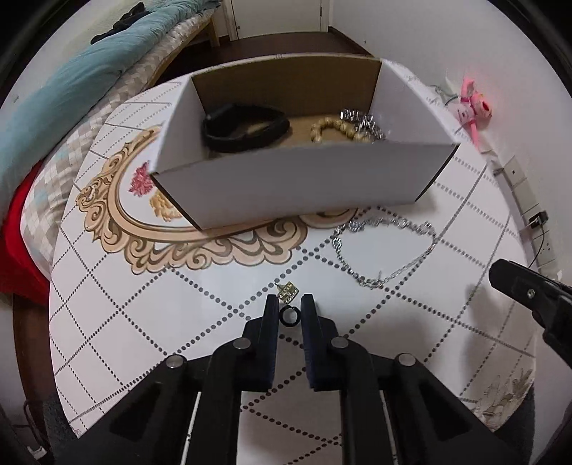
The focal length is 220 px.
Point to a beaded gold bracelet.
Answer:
(340,129)

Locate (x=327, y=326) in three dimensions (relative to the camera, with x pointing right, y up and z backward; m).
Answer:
(0.018, -0.037, -0.093)

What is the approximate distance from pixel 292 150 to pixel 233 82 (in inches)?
4.81

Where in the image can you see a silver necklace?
(389, 250)

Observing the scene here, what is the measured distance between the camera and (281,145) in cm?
18.2

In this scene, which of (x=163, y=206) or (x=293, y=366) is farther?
(x=163, y=206)

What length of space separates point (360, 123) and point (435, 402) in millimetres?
221

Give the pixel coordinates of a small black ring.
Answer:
[288,316]

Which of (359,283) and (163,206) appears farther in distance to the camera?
(163,206)

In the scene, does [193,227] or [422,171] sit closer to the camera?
[422,171]

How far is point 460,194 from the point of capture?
0.161m

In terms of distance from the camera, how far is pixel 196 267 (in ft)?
0.486

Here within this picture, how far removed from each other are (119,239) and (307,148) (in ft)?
0.596

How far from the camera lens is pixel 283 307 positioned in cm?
13.6

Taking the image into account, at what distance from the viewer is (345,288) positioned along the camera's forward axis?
139mm

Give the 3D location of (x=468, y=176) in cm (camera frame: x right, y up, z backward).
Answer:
(19.5, 7.1, -16.9)

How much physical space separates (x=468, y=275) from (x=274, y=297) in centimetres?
15.7

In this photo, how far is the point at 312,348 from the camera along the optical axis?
3.13 inches

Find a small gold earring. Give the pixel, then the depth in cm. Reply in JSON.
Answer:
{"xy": [287, 290], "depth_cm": 14.0}

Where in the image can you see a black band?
(247, 127)

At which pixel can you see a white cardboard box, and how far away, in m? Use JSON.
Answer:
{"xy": [286, 186], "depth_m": 0.122}

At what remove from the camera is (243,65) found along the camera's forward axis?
13.5 centimetres

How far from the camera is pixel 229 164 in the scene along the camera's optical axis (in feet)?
0.319
